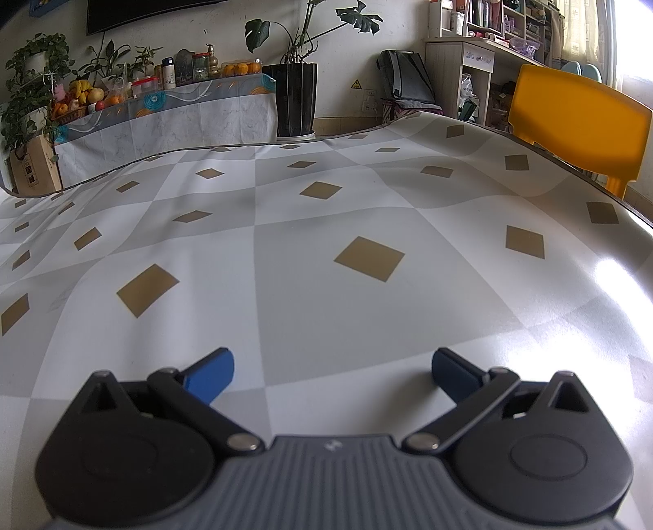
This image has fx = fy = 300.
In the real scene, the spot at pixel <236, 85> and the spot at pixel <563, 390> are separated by 157.6 cm, point to point.
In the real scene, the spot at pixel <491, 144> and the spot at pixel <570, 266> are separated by 35.5 cm, point to point.
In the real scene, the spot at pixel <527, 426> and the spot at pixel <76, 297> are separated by 29.8 cm, point to point.
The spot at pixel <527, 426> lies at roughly 5.1 cm from the camera.
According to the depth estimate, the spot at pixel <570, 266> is 23.2 cm from the camera.
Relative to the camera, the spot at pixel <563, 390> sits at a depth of 6.8 cm.
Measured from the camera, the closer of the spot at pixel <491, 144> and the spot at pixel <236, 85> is the spot at pixel <491, 144>.
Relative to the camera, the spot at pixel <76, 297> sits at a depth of 19.1 cm.
